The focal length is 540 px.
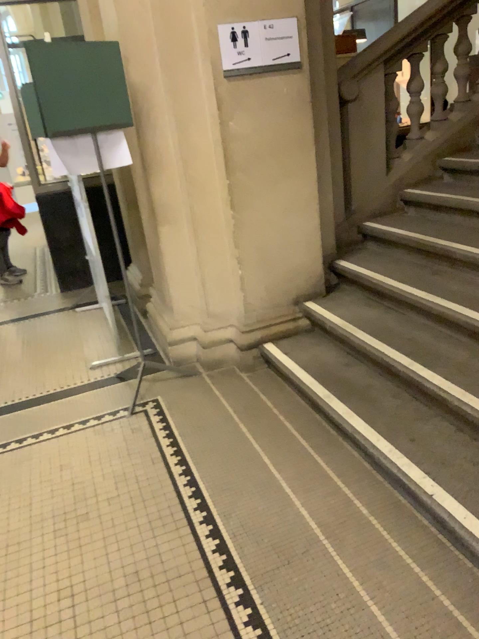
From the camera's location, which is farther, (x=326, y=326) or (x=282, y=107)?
(x=326, y=326)

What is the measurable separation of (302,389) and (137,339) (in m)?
1.44

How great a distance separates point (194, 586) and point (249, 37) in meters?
2.44

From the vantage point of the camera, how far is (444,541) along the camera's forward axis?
179 centimetres

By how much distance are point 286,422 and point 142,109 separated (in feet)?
6.11

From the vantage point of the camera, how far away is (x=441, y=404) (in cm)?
219

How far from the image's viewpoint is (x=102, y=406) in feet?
9.66

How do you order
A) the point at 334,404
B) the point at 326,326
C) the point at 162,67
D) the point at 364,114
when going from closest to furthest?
the point at 334,404 → the point at 162,67 → the point at 326,326 → the point at 364,114

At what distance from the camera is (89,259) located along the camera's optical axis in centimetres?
316

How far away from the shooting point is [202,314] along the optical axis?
325 cm

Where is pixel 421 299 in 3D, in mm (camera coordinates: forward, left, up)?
(2586, -874, 87)

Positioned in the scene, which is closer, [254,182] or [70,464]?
[70,464]

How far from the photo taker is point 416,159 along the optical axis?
3635mm

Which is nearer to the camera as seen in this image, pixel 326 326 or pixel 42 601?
pixel 42 601

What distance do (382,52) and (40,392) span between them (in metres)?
2.93

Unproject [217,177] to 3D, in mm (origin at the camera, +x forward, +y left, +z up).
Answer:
(2934, 128, 768)

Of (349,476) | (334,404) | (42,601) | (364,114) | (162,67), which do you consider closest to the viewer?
(42,601)

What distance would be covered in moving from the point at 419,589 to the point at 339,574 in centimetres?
24

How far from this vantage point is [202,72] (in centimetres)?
270

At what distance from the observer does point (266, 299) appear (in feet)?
10.3

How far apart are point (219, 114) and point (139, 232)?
1509mm

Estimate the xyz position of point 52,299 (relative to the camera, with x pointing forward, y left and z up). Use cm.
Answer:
(489, 172, 17)

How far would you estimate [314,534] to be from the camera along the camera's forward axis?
6.24ft
